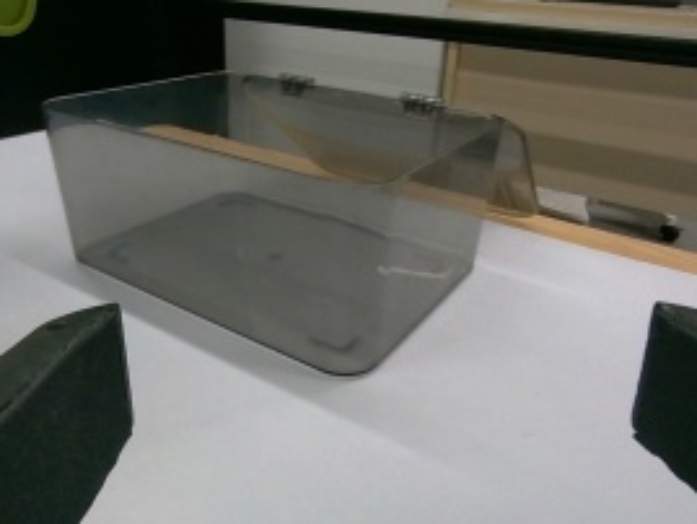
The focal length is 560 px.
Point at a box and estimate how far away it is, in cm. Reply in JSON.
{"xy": [275, 198], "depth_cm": 24.3}
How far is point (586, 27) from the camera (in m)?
1.244
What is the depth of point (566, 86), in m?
1.317
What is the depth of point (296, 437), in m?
0.238
